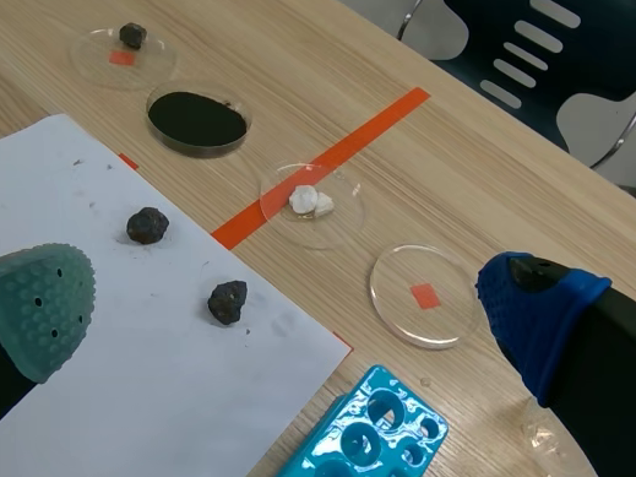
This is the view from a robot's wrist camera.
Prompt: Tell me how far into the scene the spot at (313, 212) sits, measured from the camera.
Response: 0.39 meters.

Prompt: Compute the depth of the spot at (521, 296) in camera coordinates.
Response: 0.10 meters.

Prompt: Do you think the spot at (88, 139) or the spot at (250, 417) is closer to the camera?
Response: The spot at (250, 417).

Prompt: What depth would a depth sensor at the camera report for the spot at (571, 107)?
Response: 1.46 meters.

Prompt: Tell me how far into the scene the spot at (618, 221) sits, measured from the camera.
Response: 0.50 meters.

